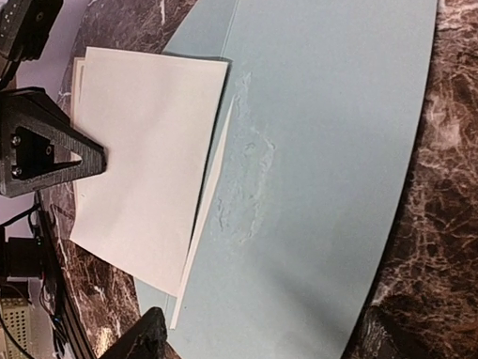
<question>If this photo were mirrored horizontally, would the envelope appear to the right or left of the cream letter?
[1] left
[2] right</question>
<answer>[1] left</answer>
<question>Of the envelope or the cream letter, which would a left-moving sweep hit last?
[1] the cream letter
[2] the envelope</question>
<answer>[1] the cream letter</answer>
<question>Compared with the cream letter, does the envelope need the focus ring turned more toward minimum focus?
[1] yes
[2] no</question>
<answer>[1] yes</answer>
